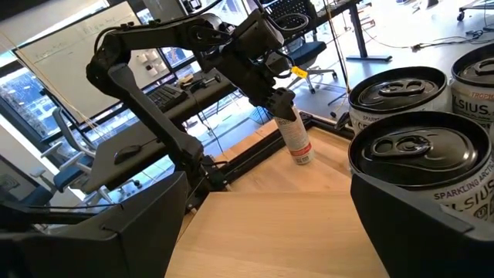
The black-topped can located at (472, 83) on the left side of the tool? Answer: No
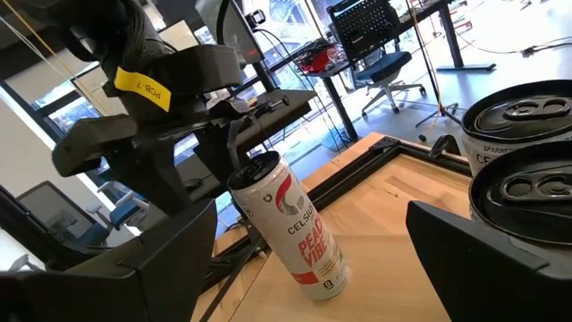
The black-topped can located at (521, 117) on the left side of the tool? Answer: No
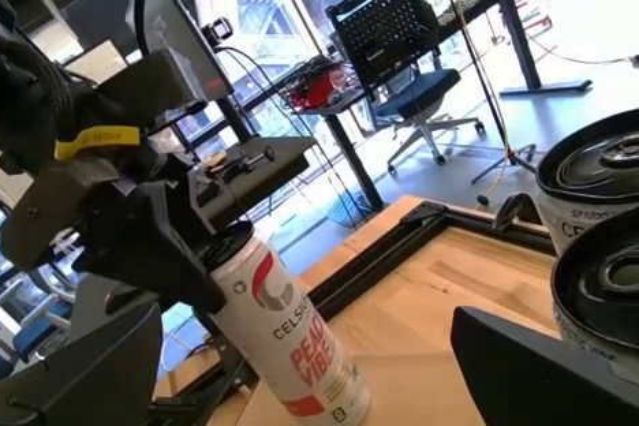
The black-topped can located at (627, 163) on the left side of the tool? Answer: No
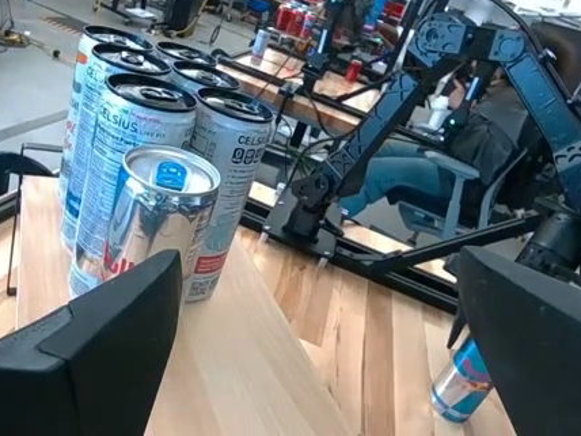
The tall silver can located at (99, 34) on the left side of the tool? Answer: Yes
